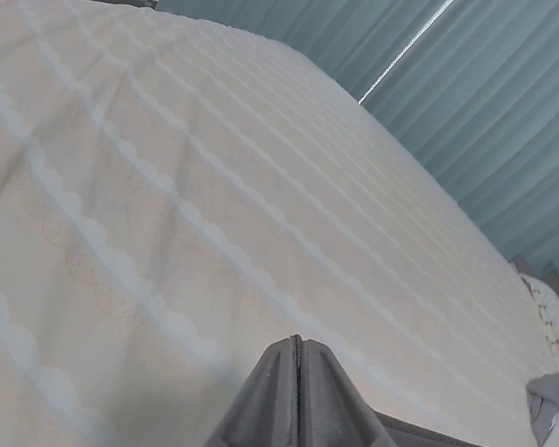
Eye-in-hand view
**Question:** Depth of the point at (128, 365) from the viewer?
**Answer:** Around 13.4 centimeters.

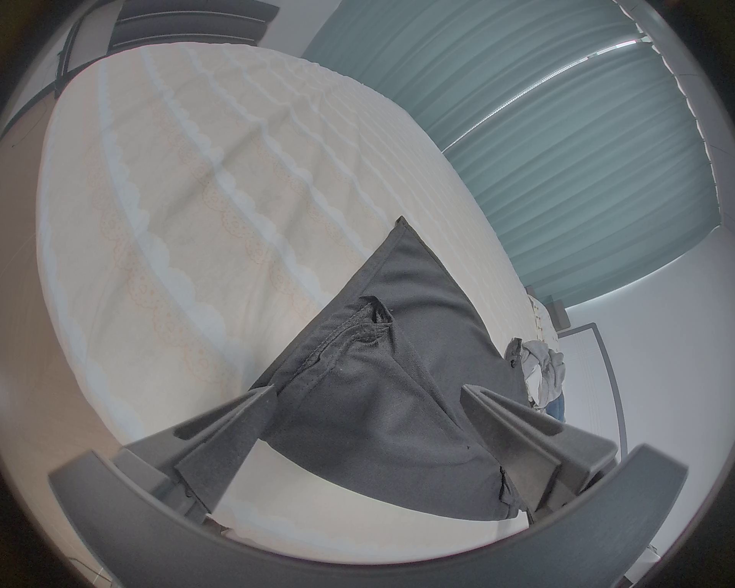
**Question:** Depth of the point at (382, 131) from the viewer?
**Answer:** Around 41.3 centimeters.

